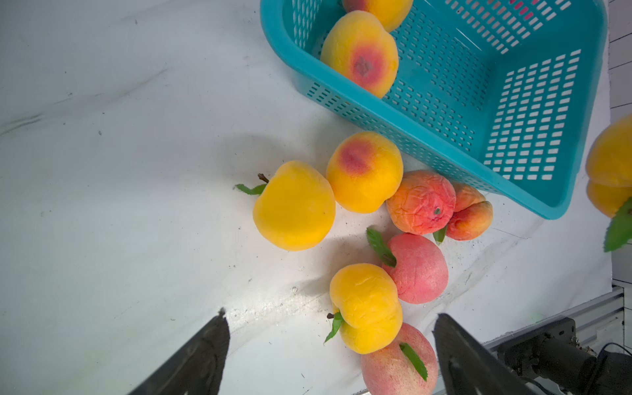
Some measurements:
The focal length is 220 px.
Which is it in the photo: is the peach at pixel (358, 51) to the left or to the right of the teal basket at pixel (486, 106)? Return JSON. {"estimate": "left"}
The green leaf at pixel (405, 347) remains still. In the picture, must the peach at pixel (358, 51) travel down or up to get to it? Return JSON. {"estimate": "down"}
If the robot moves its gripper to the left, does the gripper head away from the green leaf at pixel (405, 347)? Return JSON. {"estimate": true}
